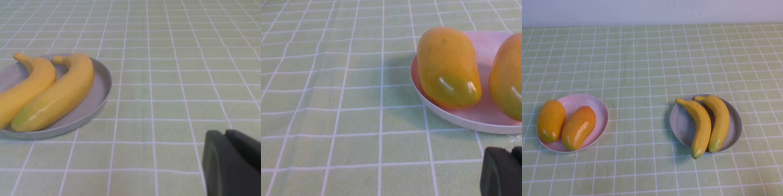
**Question:** whats closer to the camera the pink-lilac plate at (x=469, y=123) or the spot at pixel (x=399, y=45)
**Answer:** The pink-lilac plate at (x=469, y=123)

**Question:** Which of the spot at pixel (x=313, y=47) and the spot at pixel (x=451, y=125) is at the greater distance from the camera?
**Answer:** The spot at pixel (x=313, y=47)

**Question:** What depth does the camera see the spot at pixel (x=442, y=43) at?
**Answer:** 310 millimeters

**Question:** Depth estimate for the fruit at (x=448, y=66), please.
**Answer:** 283 millimeters

**Question:** Would you say the spot at pixel (x=391, y=111) sits under 100 millimeters away from the camera? Answer yes or no.
**Answer:** No

